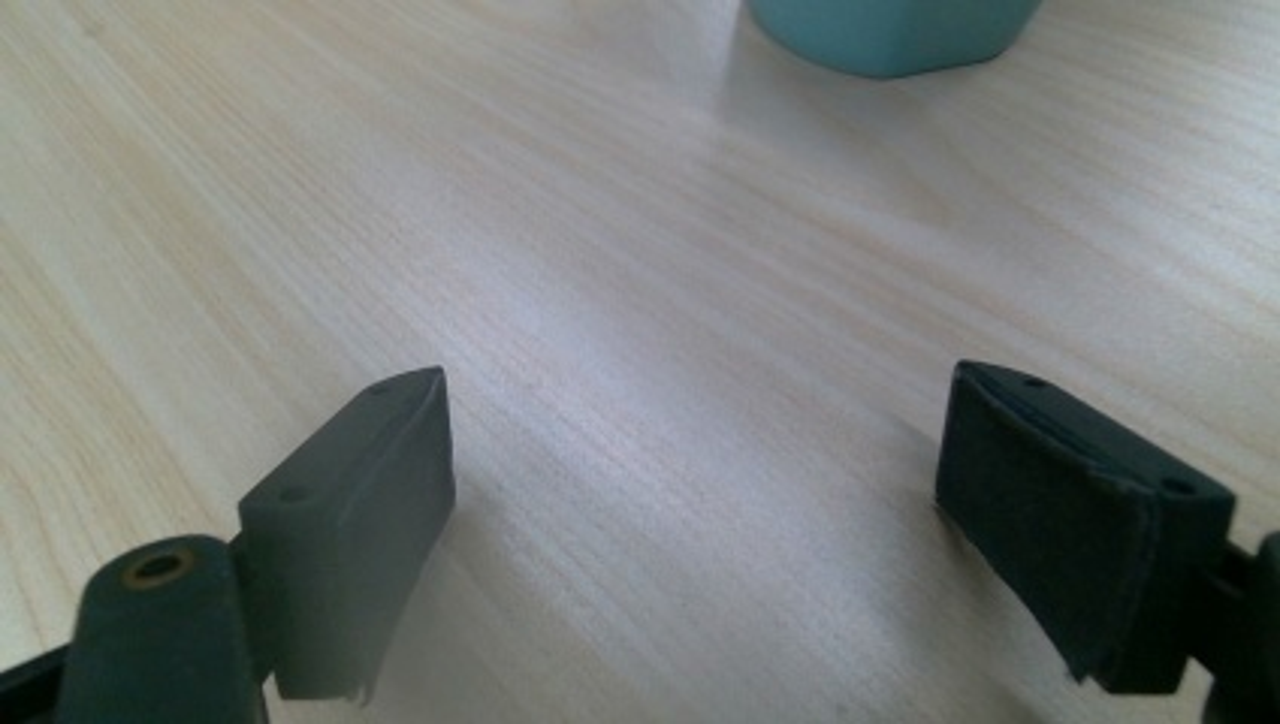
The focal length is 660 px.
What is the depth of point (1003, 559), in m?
0.077
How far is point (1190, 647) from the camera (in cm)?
6.1
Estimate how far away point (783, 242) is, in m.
0.130
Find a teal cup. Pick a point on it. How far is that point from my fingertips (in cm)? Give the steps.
Where the fingertips would meet: pixel (690, 399), depth ≈ 11.2 cm
Teal cup: pixel (883, 37), depth ≈ 14.3 cm
Ahead = object depth - fingertip depth = 14.3 - 11.2 = 3.1 cm
Right of the fingertips ≈ 4.5 cm
Down from the fingertips ≈ -7.8 cm
Straight-line distance = sqrt(ahead^2 + right^2 + down^2) = sqrt(3.1^2 + 4.5^2 + (-7.8)^2) = 9.5 cm
